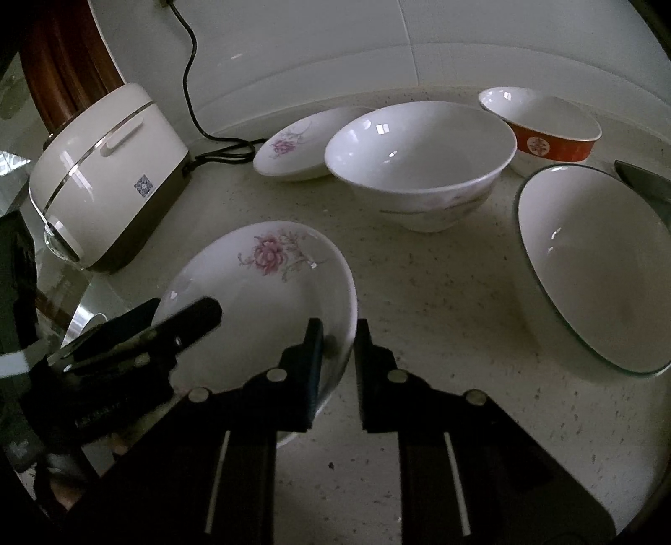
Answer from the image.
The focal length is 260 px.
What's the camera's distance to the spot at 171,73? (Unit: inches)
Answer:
Around 11in.
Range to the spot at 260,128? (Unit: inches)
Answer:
Around 13in.
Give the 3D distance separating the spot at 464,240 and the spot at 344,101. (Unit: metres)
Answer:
Around 0.24m.
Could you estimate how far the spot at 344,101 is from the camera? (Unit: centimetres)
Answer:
Around 28cm.
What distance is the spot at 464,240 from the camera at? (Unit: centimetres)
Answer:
Around 15cm.
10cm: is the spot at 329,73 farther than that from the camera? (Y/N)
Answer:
Y.
